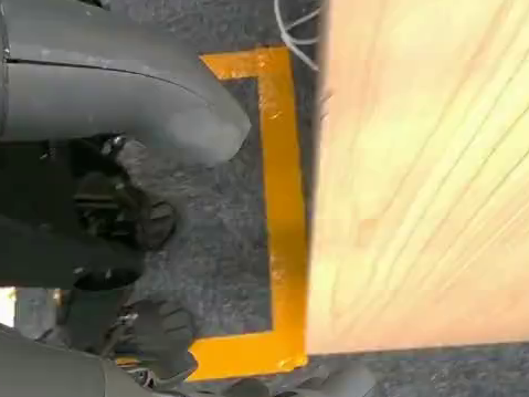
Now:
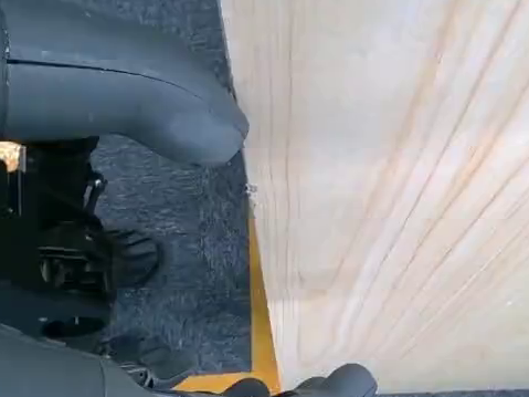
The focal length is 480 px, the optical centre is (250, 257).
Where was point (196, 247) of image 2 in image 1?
[211, 209]
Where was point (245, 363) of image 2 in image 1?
[267, 322]
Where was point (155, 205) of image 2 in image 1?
[168, 168]
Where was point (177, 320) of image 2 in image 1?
[196, 283]
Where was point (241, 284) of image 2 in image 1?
[259, 245]
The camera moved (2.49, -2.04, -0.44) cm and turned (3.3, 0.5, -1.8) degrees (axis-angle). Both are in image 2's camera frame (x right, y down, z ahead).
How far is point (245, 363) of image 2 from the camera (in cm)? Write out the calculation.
Same point in image 1: (267, 322)
Lens distortion: small
Corrected for the turn = (267, 322) rotated by (-3.3, -0.5, 1.8) degrees = (260, 351)
Parallax in x = 260 − 245 = 15 px
Pixels from centre = 260 − 250 = 10 px
Depth = (focal length × move right − pixels from centre × move ahead) / parallax = (480 × 2.49 − 10 × (-0.44)) / 15 = (1195.2 − (-4.4)) / 15 = 1199.6 / 15 = 80.0 cm
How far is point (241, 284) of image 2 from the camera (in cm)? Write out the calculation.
Same point in image 1: (259, 245)
Lens distortion: small
Corrected for the turn = (259, 245) rotated by (-3.3, -0.5, 1.8) degrees = (255, 273)
Parallax in x = 255 − 241 = 14 px
Pixels from centre = 255 − 250 = 5 px
Depth = (focal length × move right − pixels from centre × move ahead) / parallax = (480 × 2.49 − 5 × (-0.44)) / 14 = (1195.2 − (-2.2)) / 14 = 1197.4 / 14 = 85.5 cm
